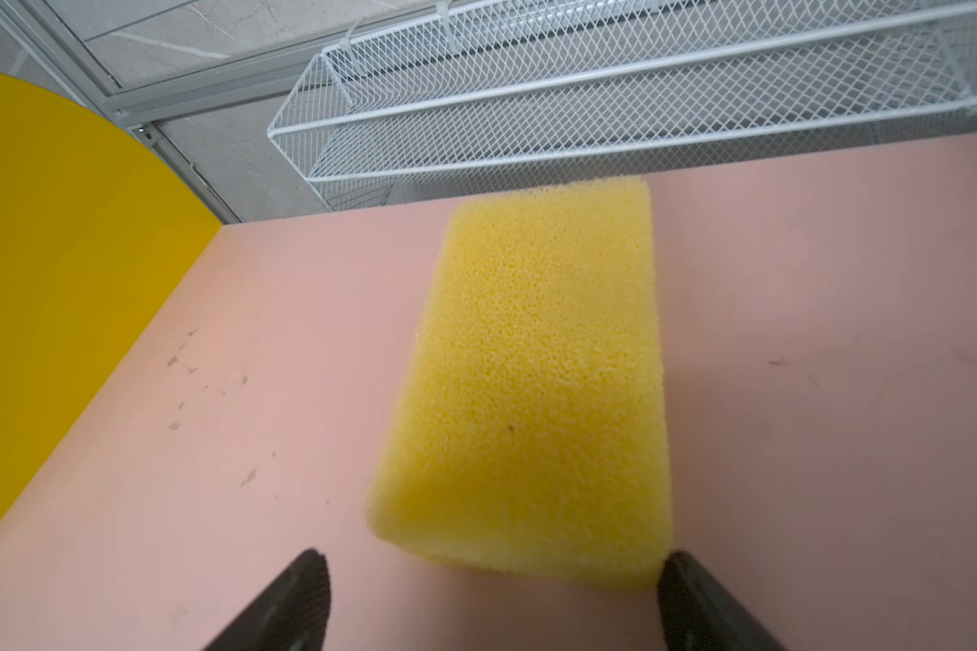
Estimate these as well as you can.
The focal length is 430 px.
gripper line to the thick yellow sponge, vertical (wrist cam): 1.2 inches up
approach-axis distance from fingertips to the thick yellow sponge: 1.2 inches
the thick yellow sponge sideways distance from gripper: 0.3 inches right
